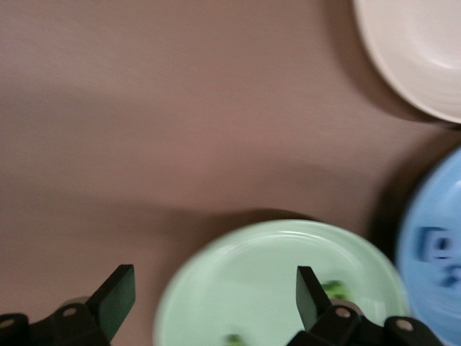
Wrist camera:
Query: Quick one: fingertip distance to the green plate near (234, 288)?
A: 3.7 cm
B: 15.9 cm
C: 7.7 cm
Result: C
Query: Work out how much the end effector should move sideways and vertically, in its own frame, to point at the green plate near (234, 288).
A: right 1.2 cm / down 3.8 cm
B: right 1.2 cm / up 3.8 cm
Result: A
